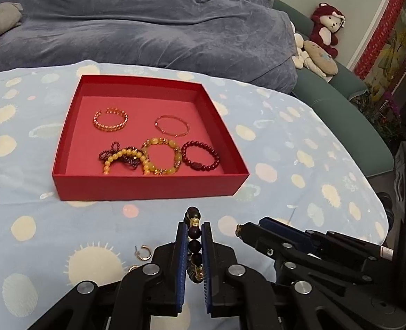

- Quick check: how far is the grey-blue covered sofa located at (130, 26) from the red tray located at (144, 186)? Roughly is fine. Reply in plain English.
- About 102 cm, straight-line.
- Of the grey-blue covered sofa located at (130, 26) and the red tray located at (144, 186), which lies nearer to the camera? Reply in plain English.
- The closer one is the red tray.
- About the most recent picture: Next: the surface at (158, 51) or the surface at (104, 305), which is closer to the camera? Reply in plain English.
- It looks like the surface at (104, 305) is nearer.
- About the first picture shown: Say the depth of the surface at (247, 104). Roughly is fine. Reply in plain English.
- Its depth is about 55 cm.
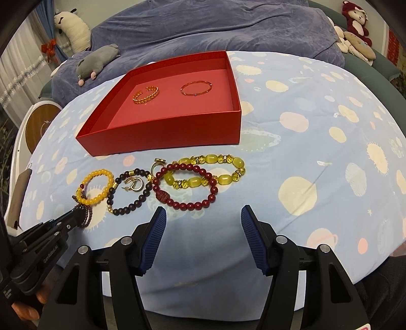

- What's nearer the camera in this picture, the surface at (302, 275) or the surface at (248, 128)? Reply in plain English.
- The closer one is the surface at (302, 275).
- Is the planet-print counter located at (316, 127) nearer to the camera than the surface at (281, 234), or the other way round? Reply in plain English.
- It's the surface at (281, 234).
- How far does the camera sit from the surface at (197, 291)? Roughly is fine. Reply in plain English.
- It's 11 cm away.
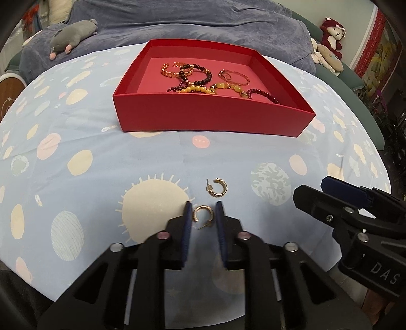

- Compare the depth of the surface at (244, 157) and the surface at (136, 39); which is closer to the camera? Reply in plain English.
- The closer one is the surface at (244, 157).
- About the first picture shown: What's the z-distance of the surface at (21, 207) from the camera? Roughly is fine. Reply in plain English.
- Depth: 19 cm.
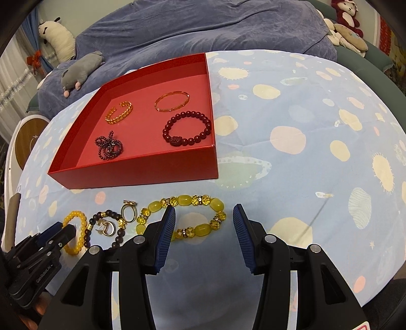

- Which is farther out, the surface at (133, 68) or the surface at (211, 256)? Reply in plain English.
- The surface at (133, 68).
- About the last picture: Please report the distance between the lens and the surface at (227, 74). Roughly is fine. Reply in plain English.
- I'd say 27 cm.
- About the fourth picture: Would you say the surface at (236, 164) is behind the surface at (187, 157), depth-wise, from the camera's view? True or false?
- true
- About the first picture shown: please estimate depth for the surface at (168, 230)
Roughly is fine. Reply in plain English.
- It's roughly 24 cm from the lens.
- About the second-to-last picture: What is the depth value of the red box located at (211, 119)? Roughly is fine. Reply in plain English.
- About 16 cm from the camera.
